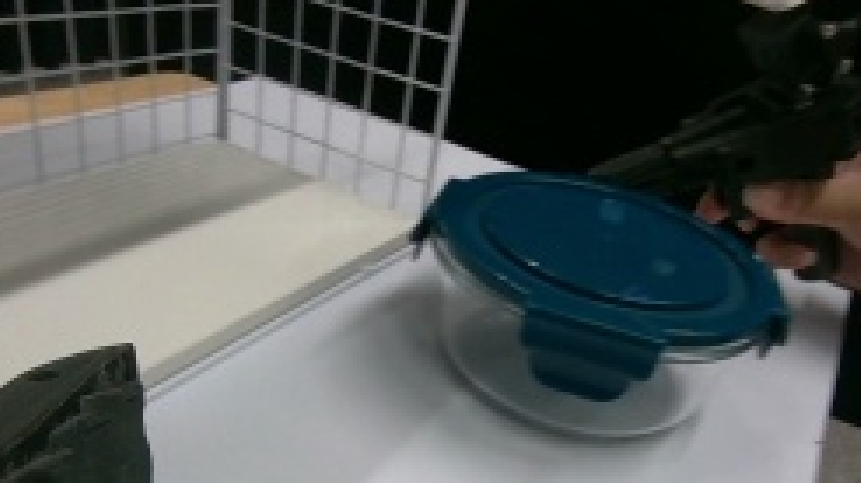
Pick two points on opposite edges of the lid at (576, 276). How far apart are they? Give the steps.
Physical size ≈ 13.2 cm
Opposite edges: (430, 204), (728, 352)
Size in pixels = √((728 − 430)² + (352 − 204)²) = 333 px
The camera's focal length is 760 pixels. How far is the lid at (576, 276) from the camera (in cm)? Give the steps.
Depth = focal length × physical size ÷ size in pixels = 760 × 13.2 ÷ 333 = 30.1 cm
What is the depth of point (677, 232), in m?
0.344
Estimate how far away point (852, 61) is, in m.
0.362
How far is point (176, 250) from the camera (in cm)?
35.6
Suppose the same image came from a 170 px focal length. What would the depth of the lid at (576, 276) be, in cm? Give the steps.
Depth = focal length × physical size ÷ size in pixels = 170 × 13.2 ÷ 333 = 6.7 cm
